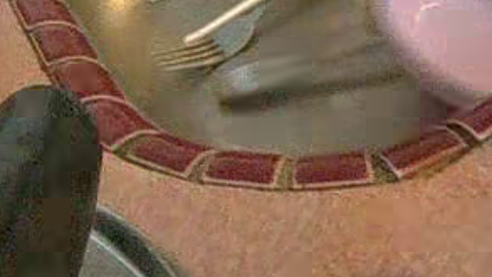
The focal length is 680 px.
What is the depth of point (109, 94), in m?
0.19
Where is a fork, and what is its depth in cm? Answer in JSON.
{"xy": [234, 34], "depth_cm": 40.7}
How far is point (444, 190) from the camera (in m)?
0.14
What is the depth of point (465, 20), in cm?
31.9
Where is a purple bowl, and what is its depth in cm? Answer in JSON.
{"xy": [465, 0], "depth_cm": 32.5}
